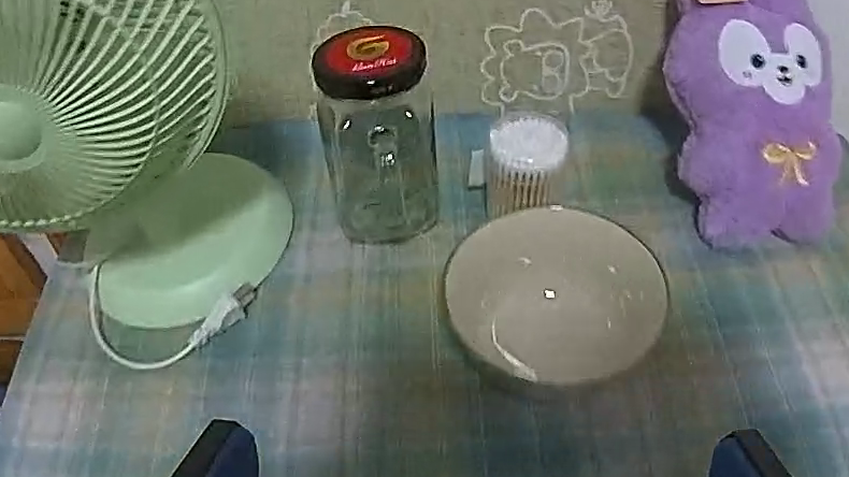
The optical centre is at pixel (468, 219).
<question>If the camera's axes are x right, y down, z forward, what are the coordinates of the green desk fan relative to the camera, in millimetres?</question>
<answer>(-189, -87, 220)</answer>
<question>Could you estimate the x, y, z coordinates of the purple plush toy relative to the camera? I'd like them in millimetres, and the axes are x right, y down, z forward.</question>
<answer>(187, -127, 429)</answer>
